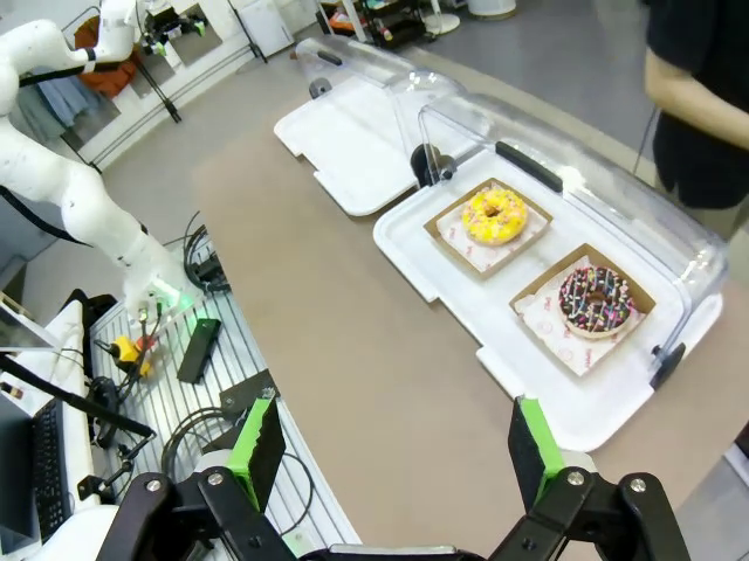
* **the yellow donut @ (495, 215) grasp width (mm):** 93
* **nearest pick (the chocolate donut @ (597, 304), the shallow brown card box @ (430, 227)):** chocolate donut
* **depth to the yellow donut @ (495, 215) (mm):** 589
